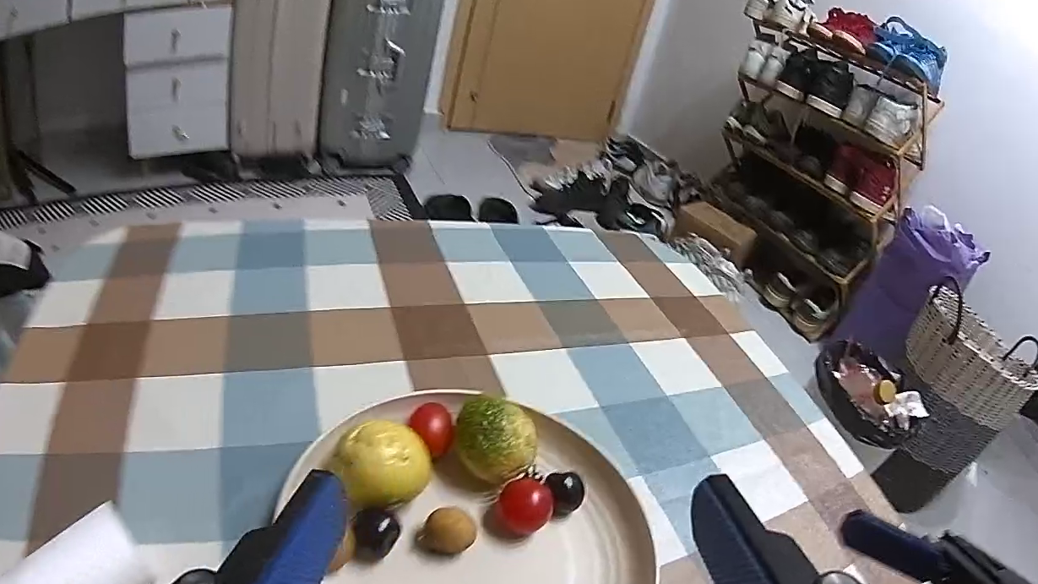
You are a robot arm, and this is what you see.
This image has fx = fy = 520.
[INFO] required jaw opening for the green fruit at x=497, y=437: 48 millimetres
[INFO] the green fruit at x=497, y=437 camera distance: 295 millimetres
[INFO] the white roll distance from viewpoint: 171 millimetres
